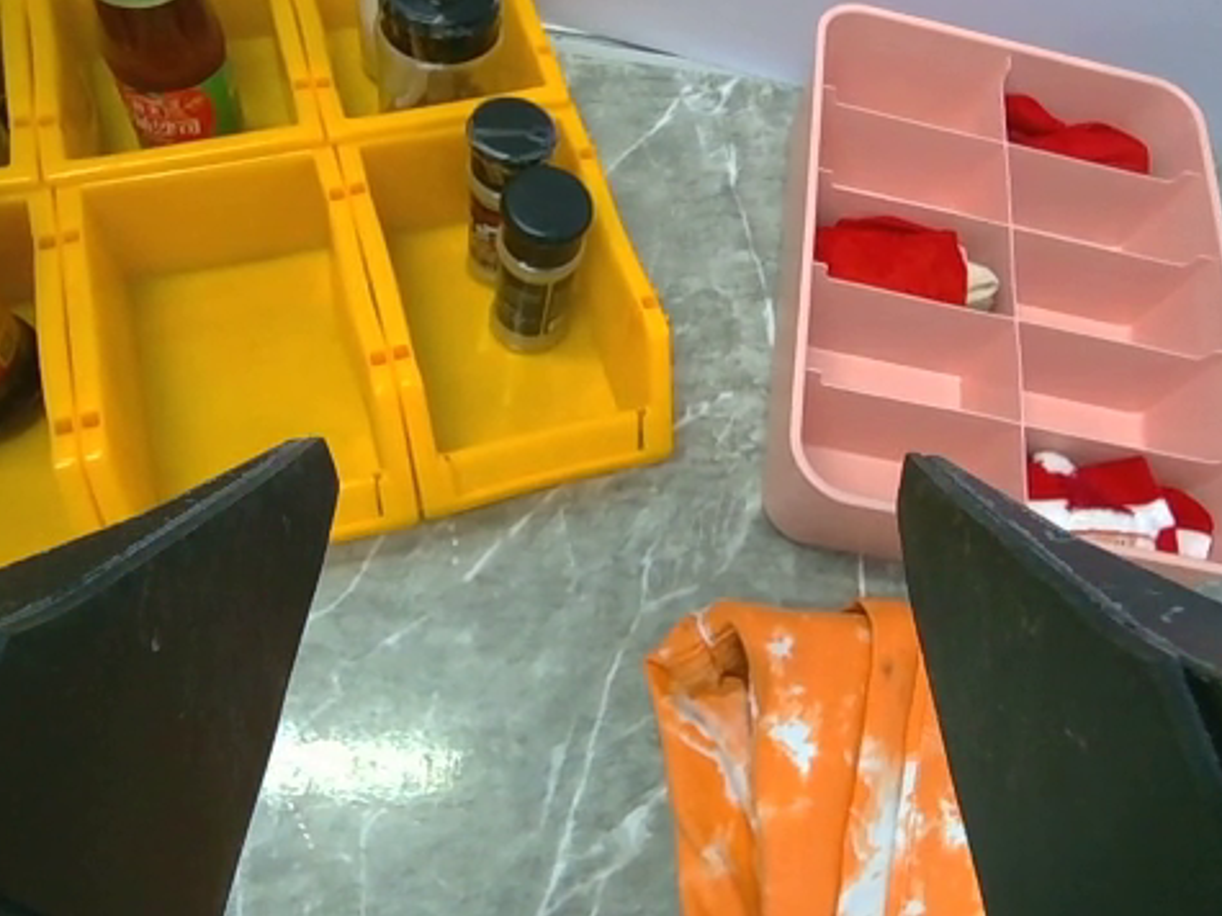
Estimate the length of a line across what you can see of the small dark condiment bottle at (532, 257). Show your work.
Physical span ~ 3.6 cm
Edges: (500, 255), (579, 262)
Span in the image = sqrt((579 - 500)**2 + (262 - 255)**2) = 79 px
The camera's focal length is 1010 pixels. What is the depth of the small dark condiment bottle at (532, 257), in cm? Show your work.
Depth = focal length * physical span / span in the image = 1010 * 3.6 / 79 = 46.0 cm
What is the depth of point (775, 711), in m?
0.408
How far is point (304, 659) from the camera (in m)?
0.436
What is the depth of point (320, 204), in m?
0.497
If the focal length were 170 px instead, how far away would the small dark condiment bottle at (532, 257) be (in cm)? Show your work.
Depth = focal length * physical span / span in the image = 170 * 3.6 / 79 = 7.7 cm
